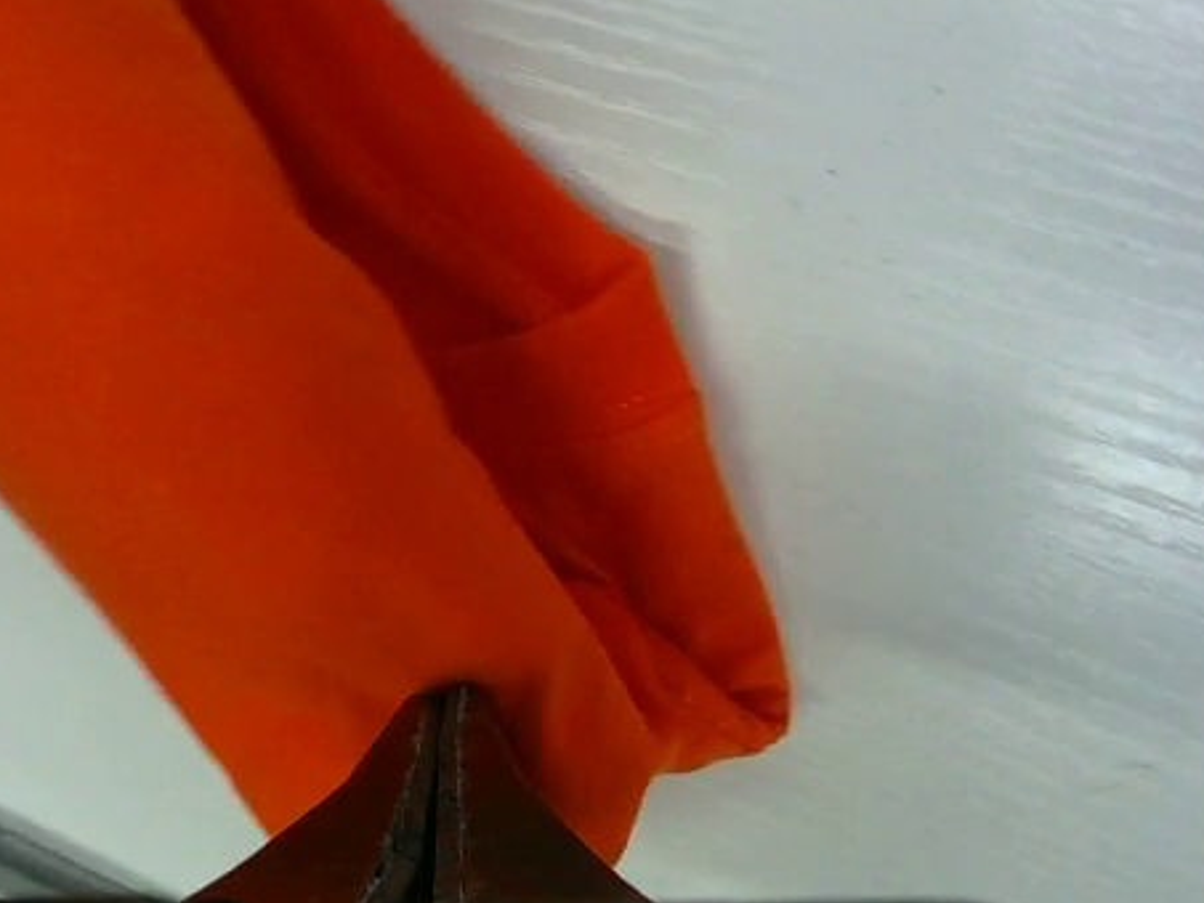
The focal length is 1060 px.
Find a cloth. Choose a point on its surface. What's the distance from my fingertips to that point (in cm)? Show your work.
Where the fingertips would meet: at (447, 717), depth ≈ 14.9 cm
Cloth: at (314, 381), depth ≈ 13.5 cm
Forward = object depth − fingertip depth = 13.5 − 14.9 = -1.4 cm
Right of the fingertips ≈ -1.7 cm
Down from the fingertips ≈ -4.5 cm
Straight-line distance = √(forward² + right² + down²) = √((-1.4)² + (-1.7)² + (-4.5)²) = 5.0 cm
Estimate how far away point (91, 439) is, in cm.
13.8
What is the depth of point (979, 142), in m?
0.132
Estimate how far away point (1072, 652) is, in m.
0.160
